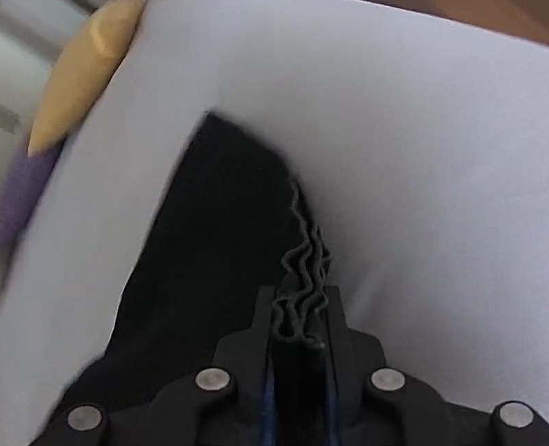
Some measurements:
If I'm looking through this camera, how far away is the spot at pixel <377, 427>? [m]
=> 0.069 metres.
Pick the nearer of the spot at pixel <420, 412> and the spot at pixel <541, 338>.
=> The spot at pixel <420, 412>.
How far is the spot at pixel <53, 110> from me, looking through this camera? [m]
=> 0.897 metres.
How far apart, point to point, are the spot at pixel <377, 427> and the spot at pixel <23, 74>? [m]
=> 2.697 metres.
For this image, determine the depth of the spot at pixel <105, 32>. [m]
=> 0.790 metres.
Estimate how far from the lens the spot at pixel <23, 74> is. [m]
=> 2.102 metres.
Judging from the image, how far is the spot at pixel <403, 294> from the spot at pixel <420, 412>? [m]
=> 0.083 metres.
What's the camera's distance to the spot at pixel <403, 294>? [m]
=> 0.146 metres.
